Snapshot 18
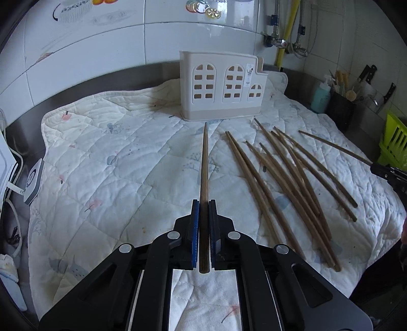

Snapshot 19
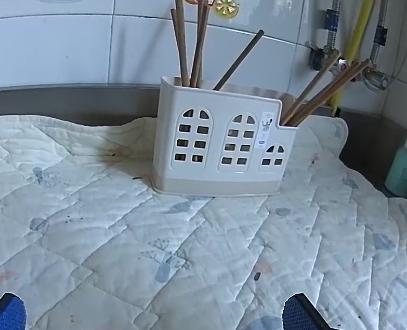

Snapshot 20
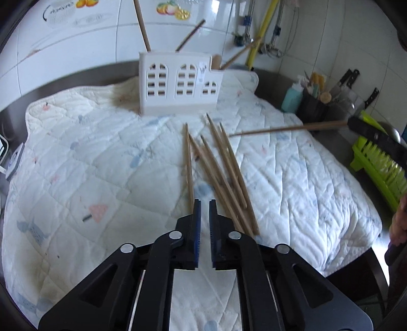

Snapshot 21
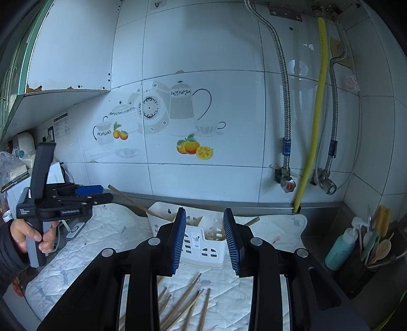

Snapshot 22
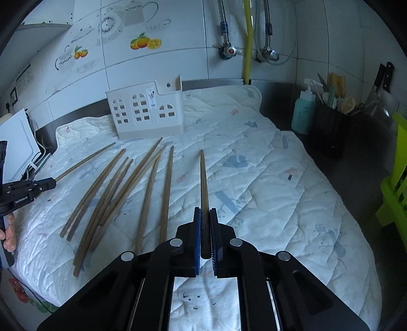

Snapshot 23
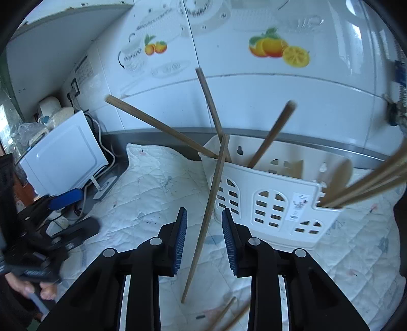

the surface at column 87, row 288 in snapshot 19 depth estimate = 24.8 cm
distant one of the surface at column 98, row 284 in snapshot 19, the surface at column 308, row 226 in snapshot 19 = the surface at column 308, row 226 in snapshot 19
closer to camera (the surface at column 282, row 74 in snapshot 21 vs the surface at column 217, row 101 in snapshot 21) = the surface at column 282, row 74 in snapshot 21
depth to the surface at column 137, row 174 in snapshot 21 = 48.1 cm
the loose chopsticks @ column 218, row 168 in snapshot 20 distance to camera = 23.0 cm
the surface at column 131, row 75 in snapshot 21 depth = 36.5 cm
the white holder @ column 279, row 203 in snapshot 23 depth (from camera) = 16.2 cm
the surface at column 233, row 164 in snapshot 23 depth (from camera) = 16.8 cm
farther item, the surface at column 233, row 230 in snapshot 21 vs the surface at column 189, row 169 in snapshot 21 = the surface at column 189, row 169 in snapshot 21
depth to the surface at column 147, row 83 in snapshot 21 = 36.9 cm
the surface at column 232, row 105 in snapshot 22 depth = 45.9 cm
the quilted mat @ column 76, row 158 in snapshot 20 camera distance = 19.9 cm
